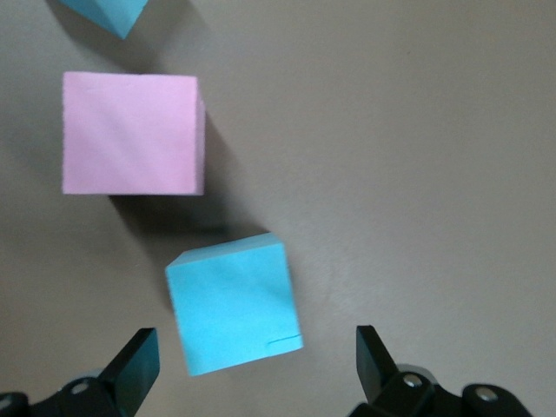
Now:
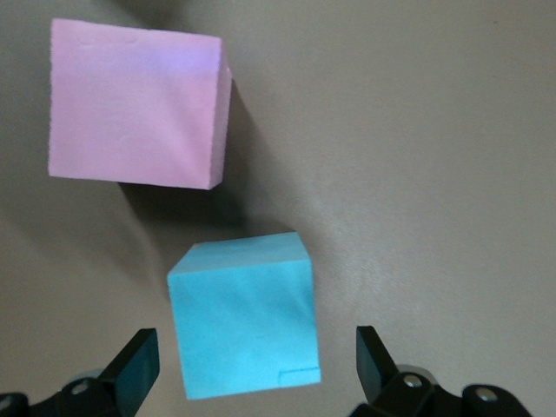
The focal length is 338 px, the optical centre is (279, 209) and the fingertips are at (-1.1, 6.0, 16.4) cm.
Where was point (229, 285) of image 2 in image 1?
[218, 271]
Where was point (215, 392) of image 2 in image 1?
[214, 366]
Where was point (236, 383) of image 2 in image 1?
[231, 357]
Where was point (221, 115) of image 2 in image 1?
[199, 137]
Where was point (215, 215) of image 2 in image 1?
[199, 225]
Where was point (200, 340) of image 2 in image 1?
[197, 322]
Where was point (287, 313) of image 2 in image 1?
[268, 290]
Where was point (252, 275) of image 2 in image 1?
[237, 261]
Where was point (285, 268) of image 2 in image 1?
[263, 252]
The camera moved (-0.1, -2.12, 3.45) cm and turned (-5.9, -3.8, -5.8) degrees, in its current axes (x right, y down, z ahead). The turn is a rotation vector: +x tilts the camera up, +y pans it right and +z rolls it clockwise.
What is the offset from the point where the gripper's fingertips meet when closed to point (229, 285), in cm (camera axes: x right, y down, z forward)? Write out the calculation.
Same point in image 1: (218, 271)
Lens distortion: small
Without the rotation = (218, 271) rotated by (5.9, 3.8, 5.8) degrees = (237, 230)
Disparity in y = 230 - 285 = -55 px
Pixels from centre = 230 - 209 = 21 px
Depth = (focal length * move down - pixels from centre * move ahead) / disparity = (338 * (-2.12) - 21 * 3.45) / (-55) = (-716.56 - 72.45) / (-55) = -789.01 / (-55) = 14.3 cm
Right of the camera = (x - centre x) * depth / focal length = (229 - 279) * 14.3 / 338 = -2.1 cm
Down from the camera = (y - centre y) * depth / focal length = (285 - 209) * 14.3 / 338 = 3.2 cm
Offset = (right, down, depth) - fingertips = (-2.1, 3.2, 14.3) - (-1.1, 6.0, 16.4) = (-1.0, -2.8, -2.1) cm
If I closed now, would that point be between the fingertips? no
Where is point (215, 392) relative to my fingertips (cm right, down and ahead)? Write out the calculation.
Same point in image 1: (214, 366)
Lens distortion: small
Without the rotation = (214, 366) rotated by (5.9, 3.8, 5.8) degrees = (226, 318)
Disparity in y = 318 - 392 = -74 px
Pixels from centre = 318 - 209 = 109 px
Depth = (focal length * move down - pixels from centre * move ahead) / disparity = (338 * (-2.12) - 109 * 3.45) / (-74) = (-716.56 - 376.05) / (-74) = -1092.61 / (-74) = 14.8 cm
Right of the camera = (x - centre x) * depth / focal length = (215 - 279) * 14.8 / 338 = -2.8 cm
Down from the camera = (y - centre y) * depth / focal length = (392 - 209) * 14.8 / 338 = 8.0 cm
Offset = (right, down, depth) - fingertips = (-2.8, 8.0, 14.8) - (-1.1, 6.0, 16.4) = (-1.7, 2.0, -1.6) cm
If I closed now, would that point be between the fingertips? no
